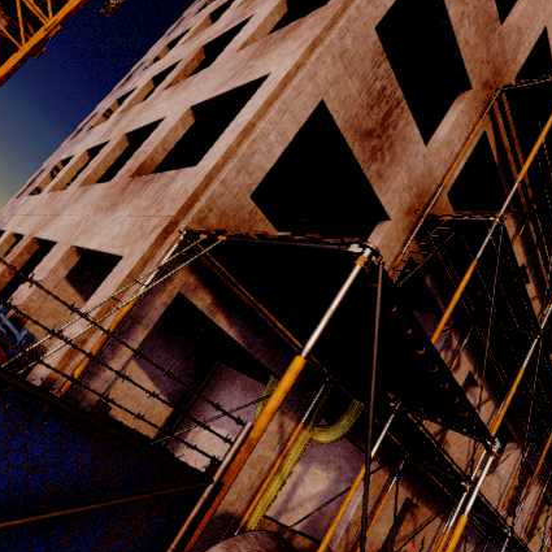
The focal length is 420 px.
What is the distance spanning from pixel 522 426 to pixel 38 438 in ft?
58.8

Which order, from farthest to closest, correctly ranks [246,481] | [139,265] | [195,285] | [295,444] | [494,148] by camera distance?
[494,148] > [295,444] > [246,481] > [195,285] > [139,265]

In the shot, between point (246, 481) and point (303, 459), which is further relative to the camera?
point (303, 459)

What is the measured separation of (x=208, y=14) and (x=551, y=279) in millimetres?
16818

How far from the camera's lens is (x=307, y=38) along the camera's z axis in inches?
287

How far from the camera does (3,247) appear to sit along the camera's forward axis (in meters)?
14.1

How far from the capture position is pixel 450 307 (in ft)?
23.8

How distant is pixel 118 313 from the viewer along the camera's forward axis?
17.3 ft

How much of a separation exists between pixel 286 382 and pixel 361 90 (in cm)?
649

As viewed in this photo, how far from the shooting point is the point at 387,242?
8786 millimetres

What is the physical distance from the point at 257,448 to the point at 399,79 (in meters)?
9.93

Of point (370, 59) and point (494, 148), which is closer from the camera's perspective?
point (370, 59)

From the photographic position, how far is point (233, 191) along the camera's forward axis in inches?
245

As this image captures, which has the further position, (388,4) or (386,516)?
(386,516)

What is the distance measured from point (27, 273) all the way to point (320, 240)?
10841 mm

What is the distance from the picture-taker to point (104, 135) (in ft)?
48.4

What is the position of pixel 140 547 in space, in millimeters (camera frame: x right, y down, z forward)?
(-771, 1546, 2212)

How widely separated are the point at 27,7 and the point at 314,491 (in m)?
17.1

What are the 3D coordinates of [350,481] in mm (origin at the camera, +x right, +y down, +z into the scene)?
(1846, 5205, 10210)

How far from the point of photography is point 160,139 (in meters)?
9.16

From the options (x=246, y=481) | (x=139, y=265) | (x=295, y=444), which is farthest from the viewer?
(x=295, y=444)

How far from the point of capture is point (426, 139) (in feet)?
41.3

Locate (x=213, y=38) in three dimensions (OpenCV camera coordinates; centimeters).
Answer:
(-197, -726, 1336)
